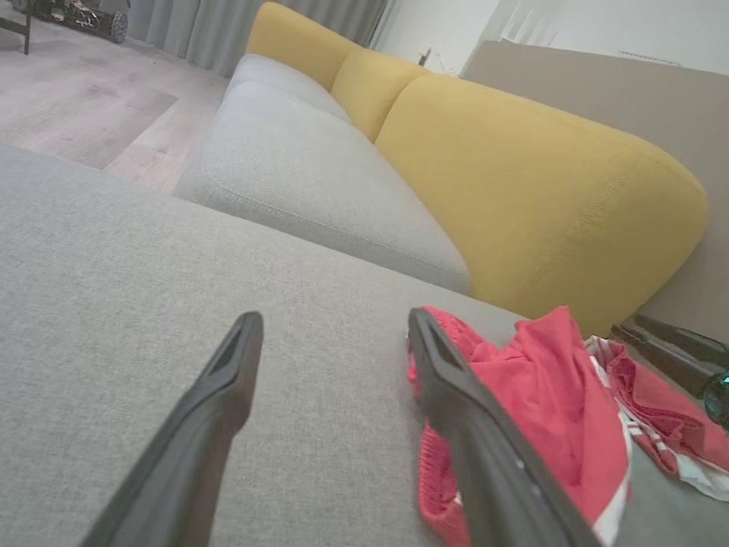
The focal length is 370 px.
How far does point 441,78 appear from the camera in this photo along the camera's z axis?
132.2cm

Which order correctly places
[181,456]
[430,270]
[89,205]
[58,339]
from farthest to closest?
[430,270] > [89,205] > [58,339] > [181,456]

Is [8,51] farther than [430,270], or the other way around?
[8,51]

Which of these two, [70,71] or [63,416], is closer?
[63,416]

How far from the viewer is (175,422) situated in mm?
66

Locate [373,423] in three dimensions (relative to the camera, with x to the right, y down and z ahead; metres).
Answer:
(0.006, 0.095, 0.232)

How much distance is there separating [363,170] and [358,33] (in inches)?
118.00

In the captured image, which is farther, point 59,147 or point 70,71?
point 70,71

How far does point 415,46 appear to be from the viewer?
2.321 meters

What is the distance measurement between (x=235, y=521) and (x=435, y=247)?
2.024 ft

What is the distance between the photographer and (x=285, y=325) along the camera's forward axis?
0.880 ft

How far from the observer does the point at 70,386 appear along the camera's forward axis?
0.162 meters

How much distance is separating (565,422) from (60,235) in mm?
374

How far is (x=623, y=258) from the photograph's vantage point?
693 millimetres

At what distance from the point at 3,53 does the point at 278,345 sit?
2089 millimetres

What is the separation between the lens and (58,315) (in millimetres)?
189

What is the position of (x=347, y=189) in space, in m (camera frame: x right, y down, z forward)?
(-0.032, -0.154, 0.691)

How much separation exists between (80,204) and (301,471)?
27.7 centimetres

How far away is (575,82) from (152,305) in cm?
135.5

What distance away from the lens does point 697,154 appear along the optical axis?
81.8 centimetres

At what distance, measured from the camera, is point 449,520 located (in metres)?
0.185

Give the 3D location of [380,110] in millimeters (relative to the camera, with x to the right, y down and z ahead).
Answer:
(64, -696, 1628)

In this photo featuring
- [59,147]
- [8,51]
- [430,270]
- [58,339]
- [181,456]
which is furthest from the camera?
[8,51]
